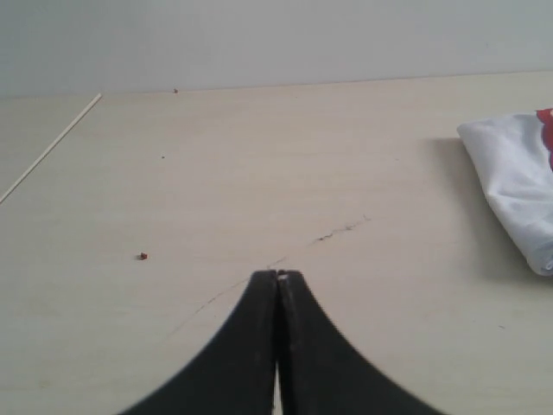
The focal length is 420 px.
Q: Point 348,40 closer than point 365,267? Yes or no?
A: no
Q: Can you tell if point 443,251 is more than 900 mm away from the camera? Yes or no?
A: no
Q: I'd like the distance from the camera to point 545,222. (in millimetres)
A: The range from the camera to point 545,222 is 343 mm.
